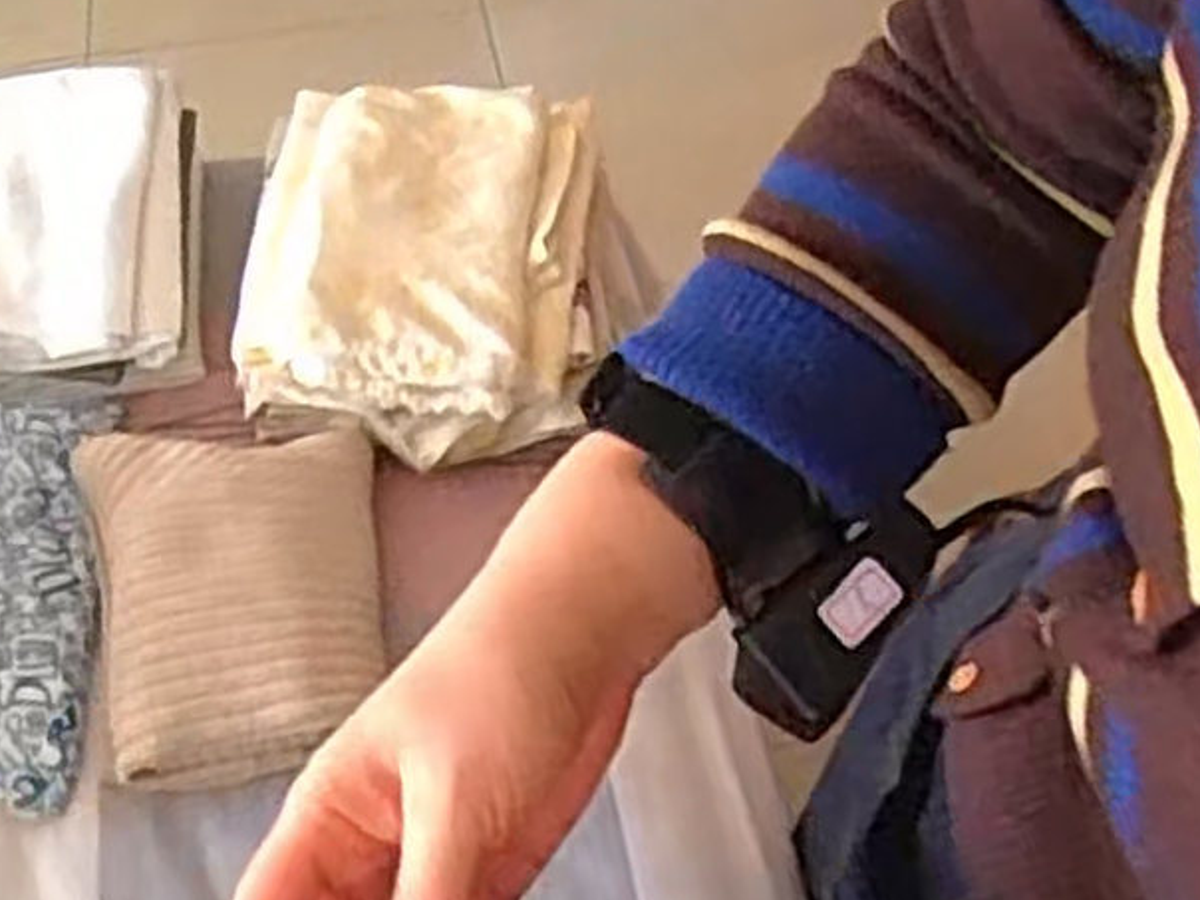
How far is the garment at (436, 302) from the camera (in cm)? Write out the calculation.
Endpoints: (422, 87), (422, 474)
Real span ≈ 27.7 cm
Apparent span = 474 − 87 = 387 px
Focal length ≈ 1490 px
Depth = focal length × real span / apparent span = 1490 × 27.7 / 387 = 106.6 cm
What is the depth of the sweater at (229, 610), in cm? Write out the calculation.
Endpoints: (229, 442), (229, 787)
Real span ≈ 22.2 cm
Apparent span = 787 − 442 = 345 px
Depth = focal length × real span / apparent span = 1490 × 22.2 / 345 = 95.9 cm
